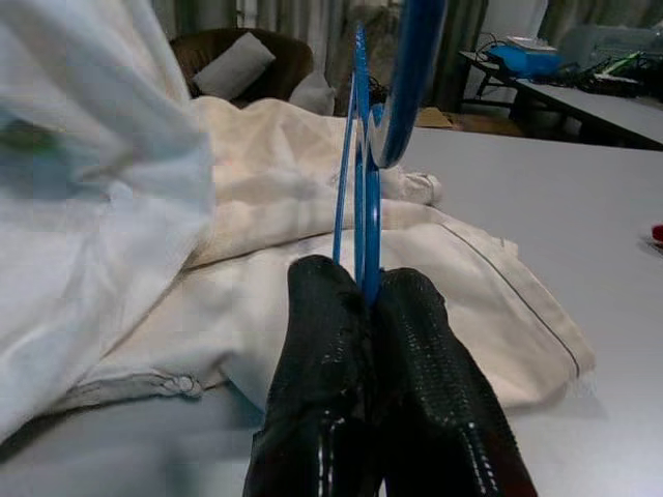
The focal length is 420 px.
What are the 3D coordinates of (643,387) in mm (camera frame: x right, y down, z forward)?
(177, 81, 241)

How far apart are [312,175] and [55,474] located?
0.952 ft

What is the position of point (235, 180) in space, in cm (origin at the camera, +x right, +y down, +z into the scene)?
(-7.7, -5.1, 32.7)

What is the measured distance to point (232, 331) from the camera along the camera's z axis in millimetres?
193

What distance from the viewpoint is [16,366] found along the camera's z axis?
6.05 inches

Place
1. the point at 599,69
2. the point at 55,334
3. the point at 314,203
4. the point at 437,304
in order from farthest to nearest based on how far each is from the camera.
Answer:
the point at 599,69 > the point at 314,203 > the point at 55,334 > the point at 437,304

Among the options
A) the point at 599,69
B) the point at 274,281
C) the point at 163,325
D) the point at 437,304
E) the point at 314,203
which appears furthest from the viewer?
the point at 599,69

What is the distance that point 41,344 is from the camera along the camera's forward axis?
6.36 inches

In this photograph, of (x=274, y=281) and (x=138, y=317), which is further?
(x=274, y=281)

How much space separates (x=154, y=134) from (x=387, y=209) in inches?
6.41

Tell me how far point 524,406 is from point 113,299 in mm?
209

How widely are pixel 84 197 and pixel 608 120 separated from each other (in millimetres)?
992

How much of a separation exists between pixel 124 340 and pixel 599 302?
1.028 ft

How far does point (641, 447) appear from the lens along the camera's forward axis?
0.679 feet

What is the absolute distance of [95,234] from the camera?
217 mm

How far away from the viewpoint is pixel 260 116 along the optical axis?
0.464 m

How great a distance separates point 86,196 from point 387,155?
23.3 cm

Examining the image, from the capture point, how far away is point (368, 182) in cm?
9.0

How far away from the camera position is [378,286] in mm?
87

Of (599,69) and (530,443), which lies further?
(599,69)

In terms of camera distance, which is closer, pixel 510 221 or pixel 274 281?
pixel 274 281

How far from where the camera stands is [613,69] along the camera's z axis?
49.61 inches

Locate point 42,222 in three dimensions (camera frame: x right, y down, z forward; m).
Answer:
(-0.143, -0.012, 0.204)
